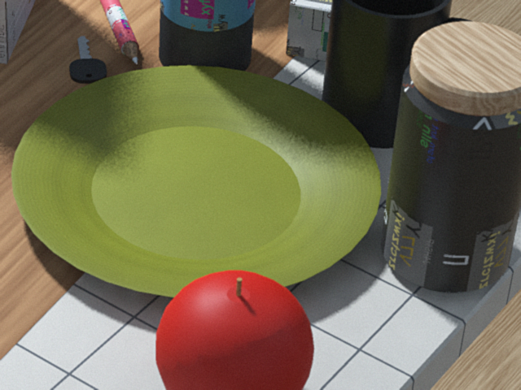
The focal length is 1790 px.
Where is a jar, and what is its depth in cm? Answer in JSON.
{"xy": [456, 159], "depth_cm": 93.5}
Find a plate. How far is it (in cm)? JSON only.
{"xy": [194, 179], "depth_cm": 105.8}
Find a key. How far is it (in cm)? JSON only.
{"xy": [86, 65], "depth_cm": 114.2}
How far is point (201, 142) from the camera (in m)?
1.09
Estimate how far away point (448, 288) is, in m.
0.99
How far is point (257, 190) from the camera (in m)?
1.05
